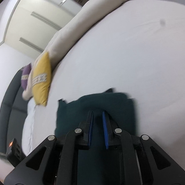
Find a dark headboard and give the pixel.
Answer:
(5, 110)

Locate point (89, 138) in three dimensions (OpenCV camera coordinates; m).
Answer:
(-0.004, 0.041, 0.071)

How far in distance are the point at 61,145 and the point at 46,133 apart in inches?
16.18

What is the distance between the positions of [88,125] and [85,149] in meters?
0.028

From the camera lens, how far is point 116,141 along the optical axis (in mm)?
66

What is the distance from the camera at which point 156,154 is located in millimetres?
43

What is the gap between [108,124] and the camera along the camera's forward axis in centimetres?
9.1

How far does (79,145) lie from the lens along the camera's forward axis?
64 mm

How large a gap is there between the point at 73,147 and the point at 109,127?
4.5cm

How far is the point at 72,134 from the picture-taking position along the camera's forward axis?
0.237 ft

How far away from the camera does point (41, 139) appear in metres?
0.434

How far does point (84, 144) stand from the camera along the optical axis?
0.212 feet

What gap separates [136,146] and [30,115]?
1.298 m

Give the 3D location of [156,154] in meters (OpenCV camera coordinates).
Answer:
(0.050, 0.051, 0.043)

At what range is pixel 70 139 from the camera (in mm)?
64

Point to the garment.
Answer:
(72, 114)
